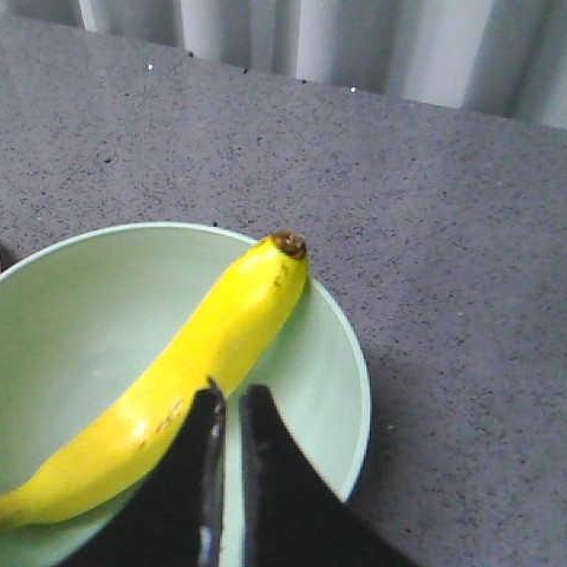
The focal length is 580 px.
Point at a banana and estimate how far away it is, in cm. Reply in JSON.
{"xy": [247, 306], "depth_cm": 27.2}
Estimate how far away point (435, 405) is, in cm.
34.0
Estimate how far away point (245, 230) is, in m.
0.448
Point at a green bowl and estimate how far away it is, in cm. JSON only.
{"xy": [45, 349], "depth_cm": 32.0}
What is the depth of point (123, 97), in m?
0.589
